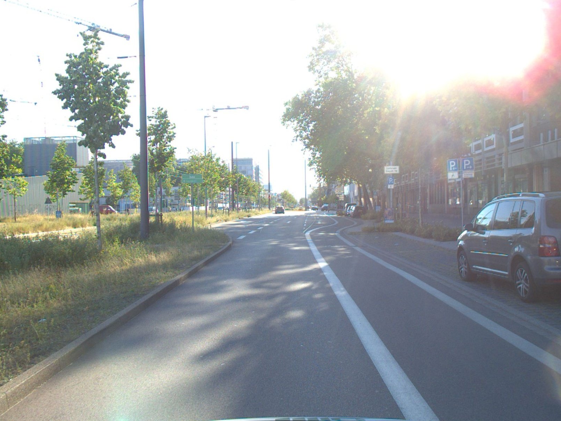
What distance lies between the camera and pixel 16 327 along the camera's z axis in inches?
268

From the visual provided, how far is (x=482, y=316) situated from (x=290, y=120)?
148 feet

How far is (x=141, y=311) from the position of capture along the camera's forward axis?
817cm

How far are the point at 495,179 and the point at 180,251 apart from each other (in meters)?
28.8

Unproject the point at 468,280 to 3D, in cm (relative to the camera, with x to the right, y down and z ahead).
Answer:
(387, 136, 1158)

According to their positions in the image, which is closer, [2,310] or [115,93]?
[2,310]

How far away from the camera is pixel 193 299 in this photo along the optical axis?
9.46 m

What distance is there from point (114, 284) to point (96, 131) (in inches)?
243

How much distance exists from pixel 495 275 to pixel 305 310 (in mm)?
4006

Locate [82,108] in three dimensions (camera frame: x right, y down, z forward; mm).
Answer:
(-5234, -2559, 15038)

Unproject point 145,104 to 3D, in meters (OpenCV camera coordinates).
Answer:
(-5.63, -4.21, 23.65)

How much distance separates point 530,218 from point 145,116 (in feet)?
58.5

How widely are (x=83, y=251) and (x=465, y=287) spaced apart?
9.07 metres

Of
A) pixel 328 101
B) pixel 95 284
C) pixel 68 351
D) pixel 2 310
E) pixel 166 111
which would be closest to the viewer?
pixel 68 351

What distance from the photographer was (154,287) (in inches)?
399

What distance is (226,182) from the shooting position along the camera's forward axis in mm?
61705

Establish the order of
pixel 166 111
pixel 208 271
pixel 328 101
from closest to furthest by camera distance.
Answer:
pixel 208 271 → pixel 166 111 → pixel 328 101

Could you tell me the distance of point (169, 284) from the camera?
10.5m

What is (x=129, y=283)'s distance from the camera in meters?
10.0

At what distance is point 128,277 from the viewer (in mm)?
11556

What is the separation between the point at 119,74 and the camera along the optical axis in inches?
629

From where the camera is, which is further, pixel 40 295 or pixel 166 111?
pixel 166 111

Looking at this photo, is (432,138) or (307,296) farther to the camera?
(432,138)
